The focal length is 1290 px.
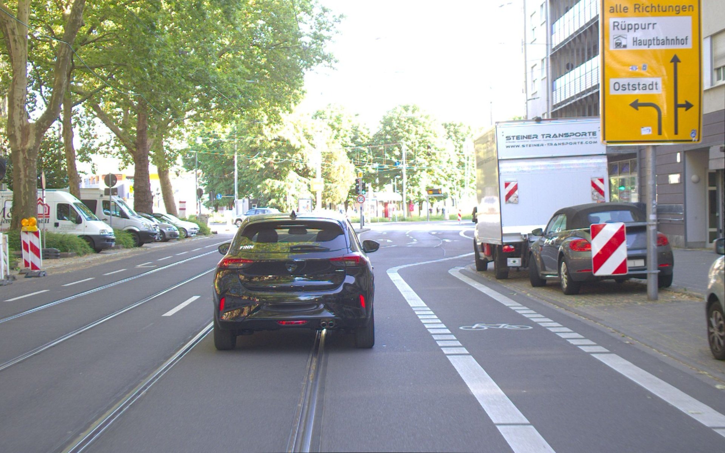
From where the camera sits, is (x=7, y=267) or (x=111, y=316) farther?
(x=7, y=267)

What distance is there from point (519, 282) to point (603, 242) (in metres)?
6.63

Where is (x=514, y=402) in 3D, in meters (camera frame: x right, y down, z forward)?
(1.20, 1.40, 10.07)

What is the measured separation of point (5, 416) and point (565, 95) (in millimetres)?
55641

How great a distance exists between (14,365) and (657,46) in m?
10.6

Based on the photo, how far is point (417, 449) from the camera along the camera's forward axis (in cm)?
815

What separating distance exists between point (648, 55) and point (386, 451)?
12.3 m

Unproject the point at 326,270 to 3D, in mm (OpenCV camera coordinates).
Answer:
(-329, 479, 12739)

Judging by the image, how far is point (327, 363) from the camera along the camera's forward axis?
504 inches

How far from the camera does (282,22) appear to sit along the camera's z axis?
71.5m

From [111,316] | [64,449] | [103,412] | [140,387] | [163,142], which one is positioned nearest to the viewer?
[64,449]

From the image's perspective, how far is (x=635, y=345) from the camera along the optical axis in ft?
45.5

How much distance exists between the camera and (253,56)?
224 ft

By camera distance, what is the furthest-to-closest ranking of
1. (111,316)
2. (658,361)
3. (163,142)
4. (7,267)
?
1. (163,142)
2. (7,267)
3. (111,316)
4. (658,361)

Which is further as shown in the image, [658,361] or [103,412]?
[658,361]

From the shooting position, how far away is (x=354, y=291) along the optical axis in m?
12.9

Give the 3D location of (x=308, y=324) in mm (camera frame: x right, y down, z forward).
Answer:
(-507, 994, 12683)

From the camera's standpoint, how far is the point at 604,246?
1906 cm

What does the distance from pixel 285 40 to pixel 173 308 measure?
54516 millimetres

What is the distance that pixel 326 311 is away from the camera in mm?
12565

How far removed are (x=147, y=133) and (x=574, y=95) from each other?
2579 centimetres

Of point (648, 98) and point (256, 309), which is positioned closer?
point (256, 309)

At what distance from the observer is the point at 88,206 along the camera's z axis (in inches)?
1899
